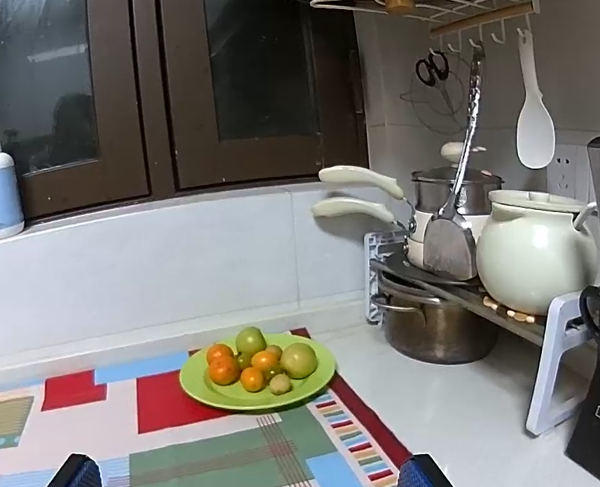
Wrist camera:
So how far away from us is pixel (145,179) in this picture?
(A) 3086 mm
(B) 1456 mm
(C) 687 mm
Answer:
(C)
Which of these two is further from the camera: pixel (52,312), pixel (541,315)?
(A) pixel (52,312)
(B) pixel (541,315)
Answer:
(A)
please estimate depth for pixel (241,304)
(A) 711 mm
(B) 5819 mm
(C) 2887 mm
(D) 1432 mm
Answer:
(A)
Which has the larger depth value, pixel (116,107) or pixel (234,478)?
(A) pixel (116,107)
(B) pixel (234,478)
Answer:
(A)
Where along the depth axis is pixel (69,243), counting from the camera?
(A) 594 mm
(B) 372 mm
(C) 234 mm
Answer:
(A)
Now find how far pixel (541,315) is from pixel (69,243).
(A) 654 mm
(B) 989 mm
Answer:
(A)
